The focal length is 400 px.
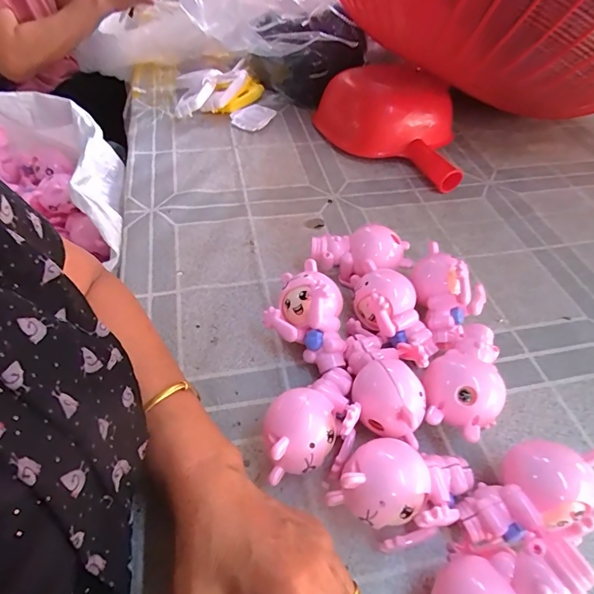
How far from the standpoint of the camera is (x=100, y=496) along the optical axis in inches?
7.76

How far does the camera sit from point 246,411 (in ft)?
1.07

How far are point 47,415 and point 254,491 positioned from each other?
4.70 inches

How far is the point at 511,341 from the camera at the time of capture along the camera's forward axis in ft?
1.24

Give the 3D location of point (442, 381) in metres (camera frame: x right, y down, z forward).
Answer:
(0.111, 0.065, 0.302)

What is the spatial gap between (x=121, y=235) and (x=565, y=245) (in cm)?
50.6

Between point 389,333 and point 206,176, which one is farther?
point 206,176

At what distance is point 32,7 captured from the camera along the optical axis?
0.71 meters

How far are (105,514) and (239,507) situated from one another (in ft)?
0.22

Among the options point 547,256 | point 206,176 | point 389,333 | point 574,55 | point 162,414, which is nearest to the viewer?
point 162,414

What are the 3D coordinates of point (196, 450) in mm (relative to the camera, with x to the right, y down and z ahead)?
(-60, 91, 236)

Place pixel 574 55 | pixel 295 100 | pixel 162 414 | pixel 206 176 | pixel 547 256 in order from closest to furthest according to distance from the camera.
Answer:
pixel 162 414 < pixel 574 55 < pixel 547 256 < pixel 206 176 < pixel 295 100

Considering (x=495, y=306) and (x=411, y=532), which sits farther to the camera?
(x=495, y=306)

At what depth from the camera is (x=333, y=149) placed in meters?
0.58

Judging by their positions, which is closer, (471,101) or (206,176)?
(206,176)

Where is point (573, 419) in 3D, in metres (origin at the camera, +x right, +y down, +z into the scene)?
(0.228, 0.101, 0.328)

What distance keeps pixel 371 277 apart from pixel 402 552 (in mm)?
212

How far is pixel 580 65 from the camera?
0.39m

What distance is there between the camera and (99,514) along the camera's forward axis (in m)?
0.20

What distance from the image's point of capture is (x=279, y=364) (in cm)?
35.6

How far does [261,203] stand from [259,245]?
7.3 cm

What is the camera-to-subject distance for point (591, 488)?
24.9 centimetres

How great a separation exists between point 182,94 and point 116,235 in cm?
32.6
